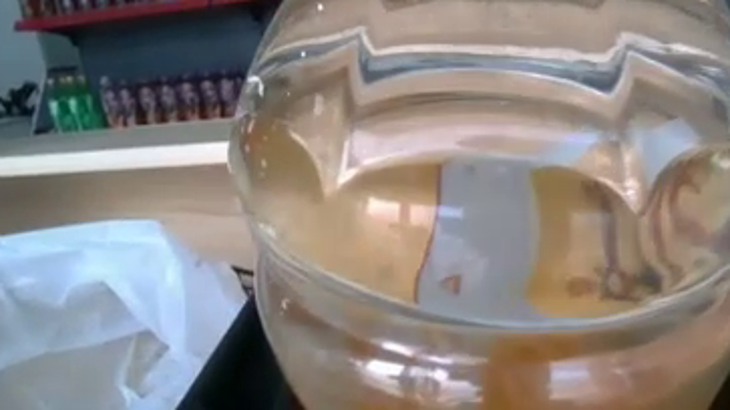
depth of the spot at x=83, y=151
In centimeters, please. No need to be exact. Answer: 57 centimeters.
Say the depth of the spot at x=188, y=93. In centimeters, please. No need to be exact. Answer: 226 centimeters.
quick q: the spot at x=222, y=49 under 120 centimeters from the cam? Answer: No.
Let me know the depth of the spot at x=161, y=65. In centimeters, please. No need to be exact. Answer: 244 centimeters.
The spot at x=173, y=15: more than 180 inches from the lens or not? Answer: No.
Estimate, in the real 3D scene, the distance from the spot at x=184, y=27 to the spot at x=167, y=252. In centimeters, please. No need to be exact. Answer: 202 centimeters.
